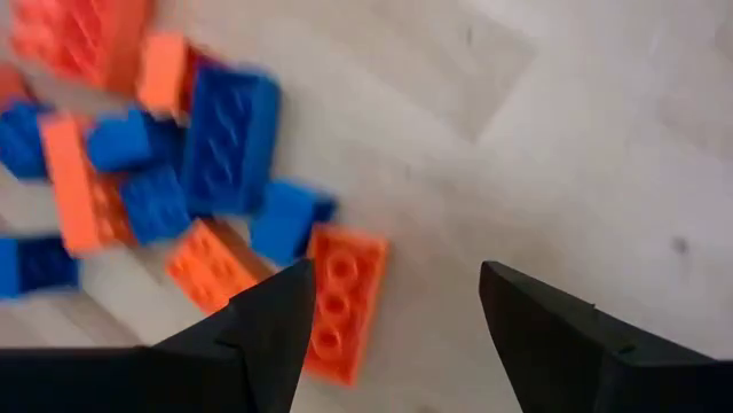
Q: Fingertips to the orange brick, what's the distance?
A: Roughly 59 mm
